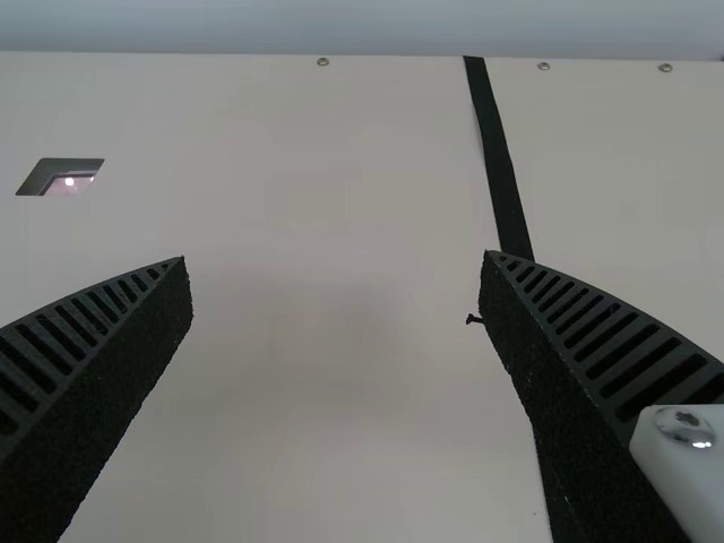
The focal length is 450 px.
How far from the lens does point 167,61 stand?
20.74 inches

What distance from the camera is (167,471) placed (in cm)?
25.3

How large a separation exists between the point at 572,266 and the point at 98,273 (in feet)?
1.19

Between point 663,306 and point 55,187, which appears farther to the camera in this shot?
point 55,187

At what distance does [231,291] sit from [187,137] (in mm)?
200

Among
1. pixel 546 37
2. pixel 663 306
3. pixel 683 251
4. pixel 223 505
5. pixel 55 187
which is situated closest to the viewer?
pixel 223 505

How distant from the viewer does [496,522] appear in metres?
0.24

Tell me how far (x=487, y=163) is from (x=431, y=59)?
0.20m

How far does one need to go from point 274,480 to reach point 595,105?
0.47m

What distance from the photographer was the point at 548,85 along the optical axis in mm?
488

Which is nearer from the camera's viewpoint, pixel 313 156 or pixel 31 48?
pixel 313 156

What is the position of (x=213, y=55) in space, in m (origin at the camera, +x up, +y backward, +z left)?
(0.261, -0.535, 0.182)

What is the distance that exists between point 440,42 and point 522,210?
11.93 inches

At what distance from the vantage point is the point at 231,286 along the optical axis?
1.080 feet

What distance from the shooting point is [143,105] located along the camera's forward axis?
1.547 feet

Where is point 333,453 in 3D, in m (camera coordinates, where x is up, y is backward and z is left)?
(-0.106, -0.258, 0.017)

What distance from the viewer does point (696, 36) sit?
536 mm

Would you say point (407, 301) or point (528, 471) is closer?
point (528, 471)

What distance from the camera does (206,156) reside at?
1.376ft

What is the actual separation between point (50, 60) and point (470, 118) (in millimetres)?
501

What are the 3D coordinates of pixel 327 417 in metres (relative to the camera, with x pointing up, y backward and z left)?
(-0.090, -0.271, 0.022)

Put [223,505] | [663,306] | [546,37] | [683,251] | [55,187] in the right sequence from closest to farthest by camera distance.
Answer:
[223,505] → [663,306] → [683,251] → [55,187] → [546,37]

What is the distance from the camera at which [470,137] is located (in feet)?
1.43
